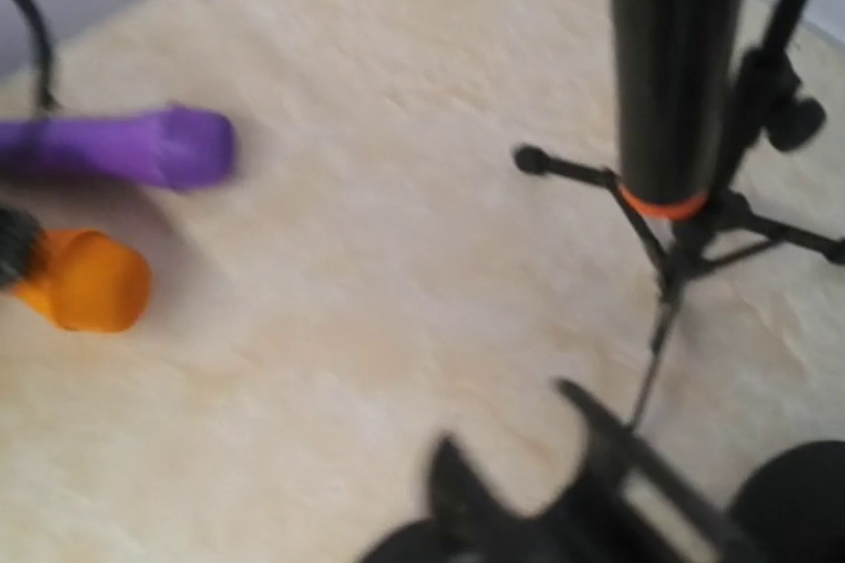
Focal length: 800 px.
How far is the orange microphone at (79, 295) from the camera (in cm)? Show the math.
Real size: about 4.6 cm
Opposite edges: (63, 329), (108, 239)
Size in the image = sqrt((108 - 63)^2 + (329 - 239)^2) = 101 px
Depth = focal length * real size / size in the image = 800 * 4.6 / 101 = 36.4 cm
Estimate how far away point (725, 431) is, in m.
0.349
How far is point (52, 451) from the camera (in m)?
0.362
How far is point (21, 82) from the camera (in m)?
0.509
